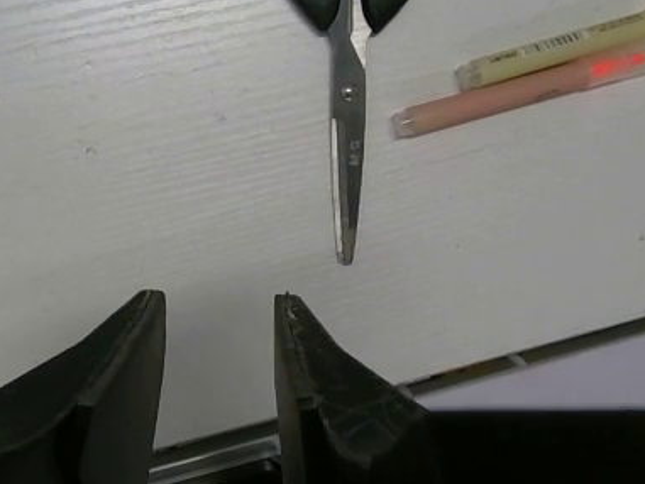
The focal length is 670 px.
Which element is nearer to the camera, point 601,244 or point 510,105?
point 510,105

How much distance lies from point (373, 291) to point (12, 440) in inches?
9.24

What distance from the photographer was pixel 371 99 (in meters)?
0.276

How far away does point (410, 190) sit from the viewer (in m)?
0.287

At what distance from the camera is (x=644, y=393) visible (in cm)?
32.3

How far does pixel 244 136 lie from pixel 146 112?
0.134ft

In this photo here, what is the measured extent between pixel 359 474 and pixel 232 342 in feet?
0.800

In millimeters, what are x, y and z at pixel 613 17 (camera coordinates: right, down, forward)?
(120, -93, 289)

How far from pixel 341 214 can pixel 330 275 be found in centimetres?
2.7

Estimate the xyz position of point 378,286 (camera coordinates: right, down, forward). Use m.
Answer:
(0.023, 0.019, 0.292)

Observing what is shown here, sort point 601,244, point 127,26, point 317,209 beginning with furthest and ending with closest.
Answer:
point 601,244
point 317,209
point 127,26

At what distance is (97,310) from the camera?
0.272 metres

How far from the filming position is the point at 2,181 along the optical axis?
0.255m

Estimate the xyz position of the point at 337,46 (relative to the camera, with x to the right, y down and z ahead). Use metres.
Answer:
(0.006, -0.078, 0.266)

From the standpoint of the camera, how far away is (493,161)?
0.291 m

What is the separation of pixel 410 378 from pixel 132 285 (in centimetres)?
12.9

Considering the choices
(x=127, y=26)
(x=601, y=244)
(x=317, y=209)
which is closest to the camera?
(x=127, y=26)

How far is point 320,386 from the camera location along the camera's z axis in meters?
0.091

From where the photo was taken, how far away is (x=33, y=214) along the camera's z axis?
26.0 cm

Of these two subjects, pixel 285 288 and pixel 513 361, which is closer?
pixel 285 288

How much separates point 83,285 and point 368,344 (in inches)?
4.93

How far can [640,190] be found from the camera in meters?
0.306

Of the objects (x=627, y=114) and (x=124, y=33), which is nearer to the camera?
(x=124, y=33)
